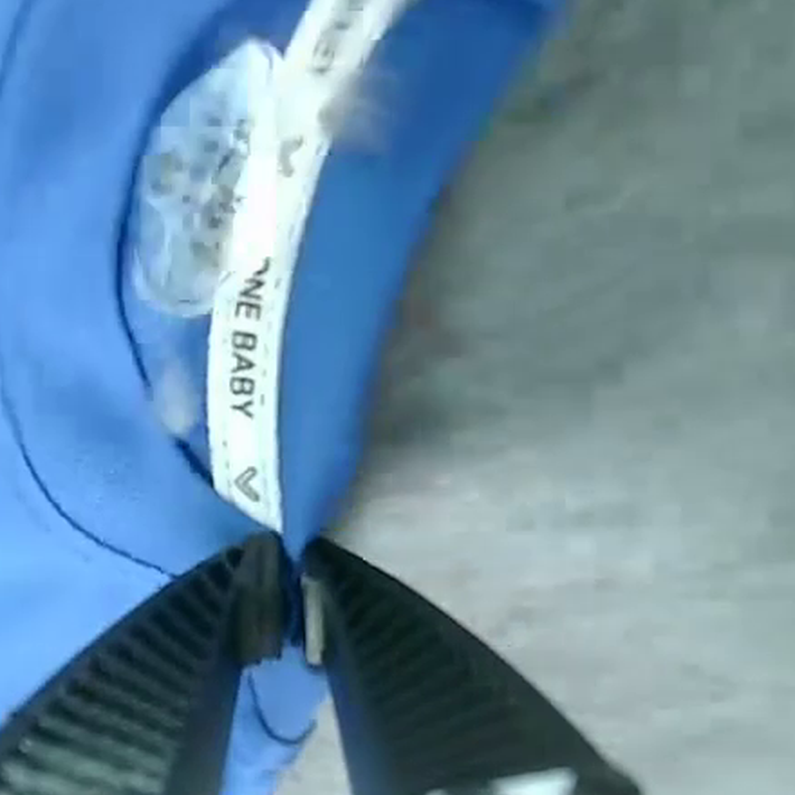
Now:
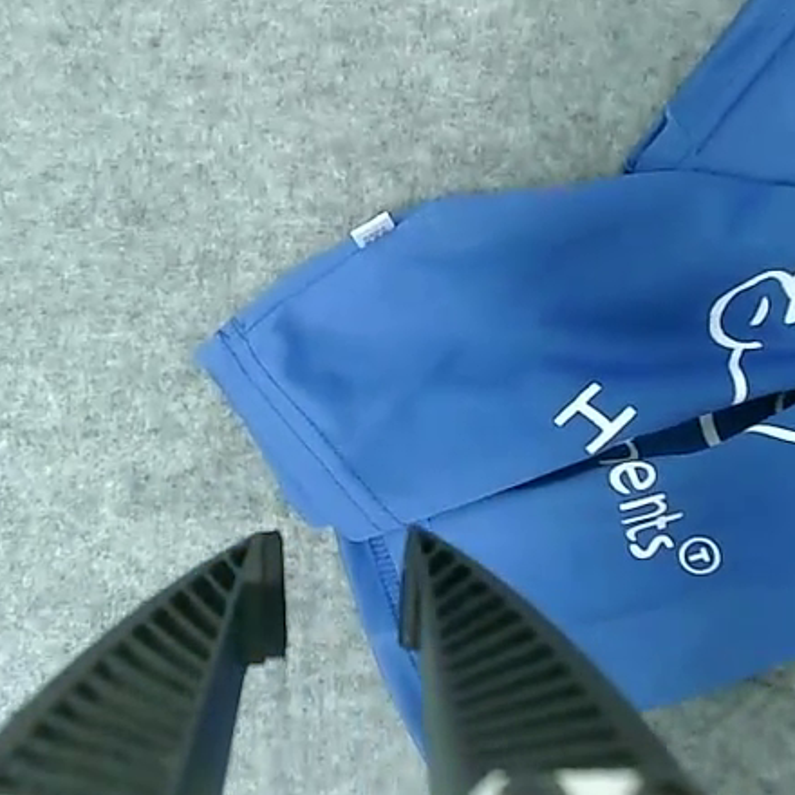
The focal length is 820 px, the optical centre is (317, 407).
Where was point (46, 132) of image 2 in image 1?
out of view
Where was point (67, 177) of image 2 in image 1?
out of view
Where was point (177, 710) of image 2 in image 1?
on the gripper
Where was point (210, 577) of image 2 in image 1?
on the gripper
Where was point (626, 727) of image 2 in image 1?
on the gripper
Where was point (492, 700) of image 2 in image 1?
on the gripper
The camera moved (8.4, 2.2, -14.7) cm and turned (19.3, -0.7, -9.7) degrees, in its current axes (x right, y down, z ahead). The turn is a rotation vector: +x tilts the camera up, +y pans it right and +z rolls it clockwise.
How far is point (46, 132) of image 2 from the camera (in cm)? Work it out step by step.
Same point in image 1: out of view, so can't triangulate
Estimated depth: about 25.9 cm
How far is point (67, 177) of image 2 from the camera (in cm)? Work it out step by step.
Same point in image 1: out of view, so can't triangulate
Estimated depth: about 25.8 cm
